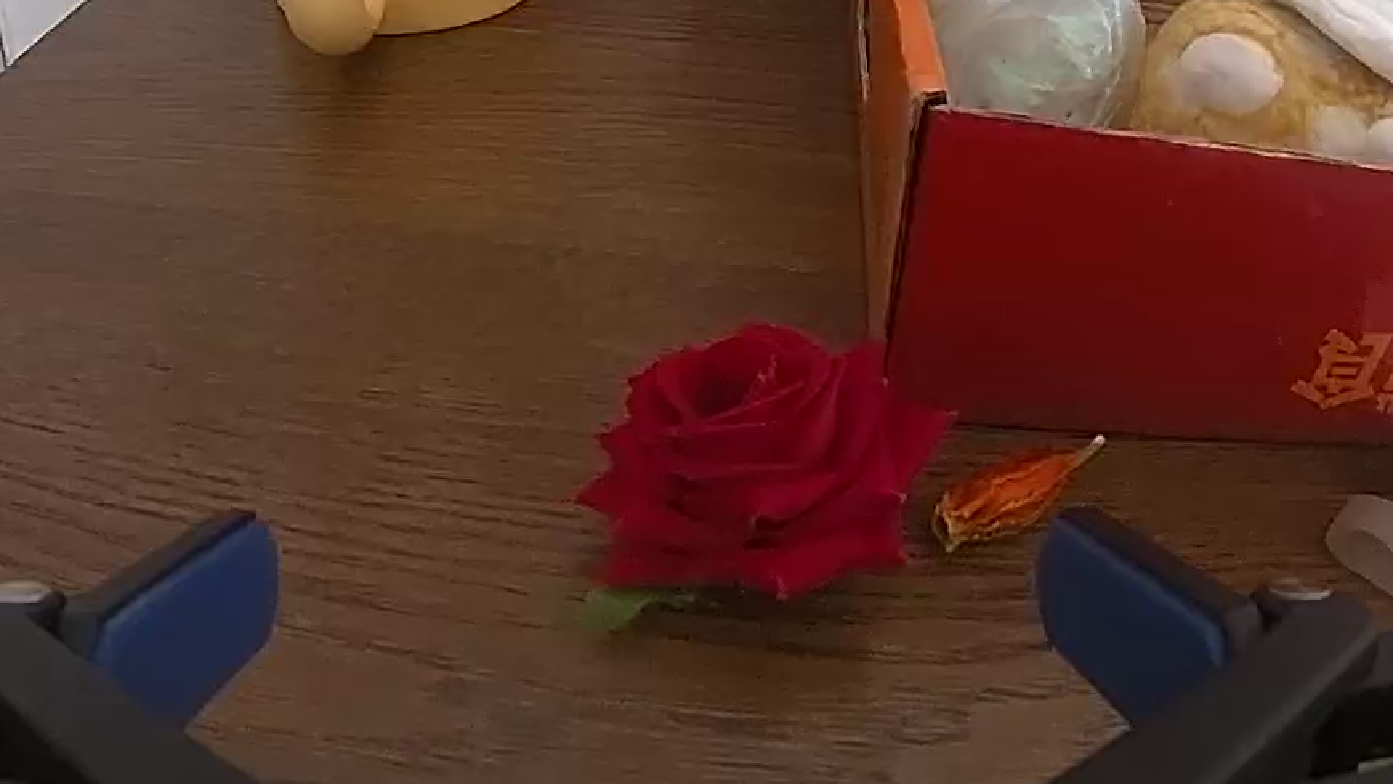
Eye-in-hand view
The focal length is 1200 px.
- estimated width of the red rose at (768, 459): 5 centimetres
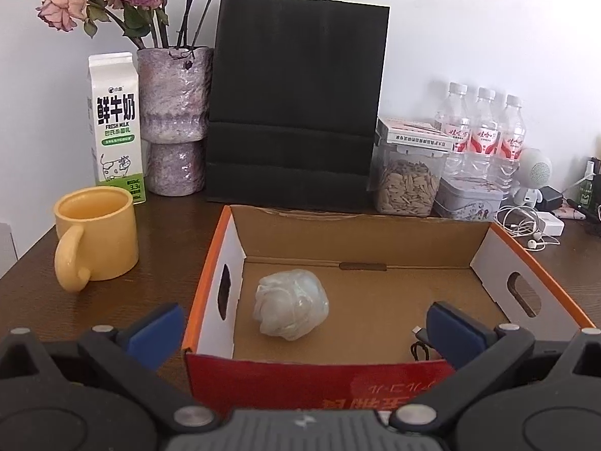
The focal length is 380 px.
- estimated width of the translucent plastic bag at (289, 300): 6 centimetres
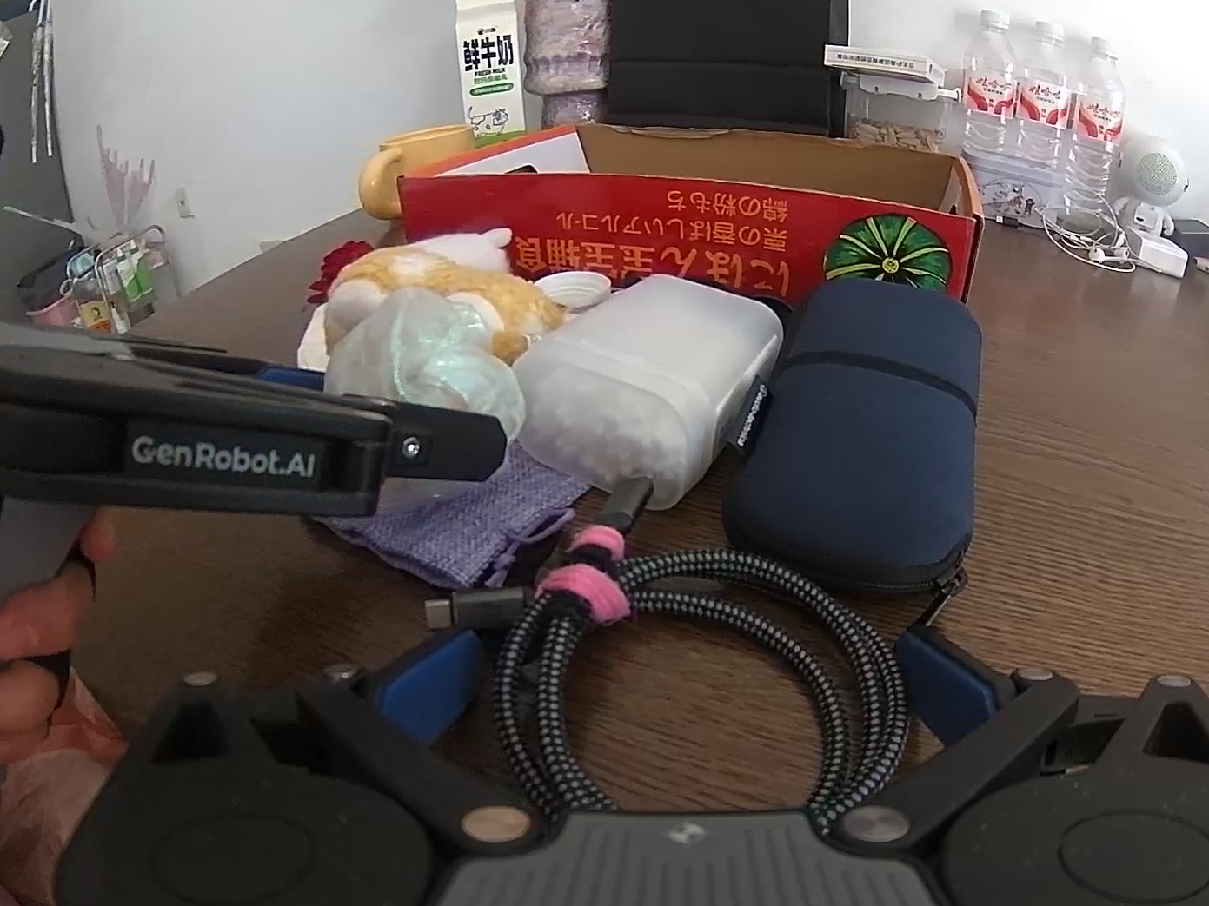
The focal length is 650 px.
- estimated width of the bag at (853, 484): 7 centimetres
